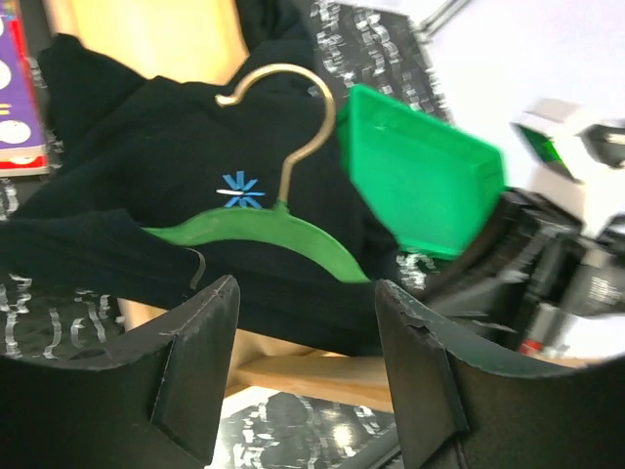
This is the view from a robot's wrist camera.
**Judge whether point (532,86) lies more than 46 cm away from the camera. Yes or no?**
yes

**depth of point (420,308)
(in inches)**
Depth: 4.4 in.

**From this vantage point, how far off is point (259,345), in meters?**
The camera is 0.448 m from point (259,345).

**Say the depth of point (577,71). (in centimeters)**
About 68.3 cm.

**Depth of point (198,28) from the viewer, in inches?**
20.8 in.

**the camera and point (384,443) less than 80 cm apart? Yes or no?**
yes

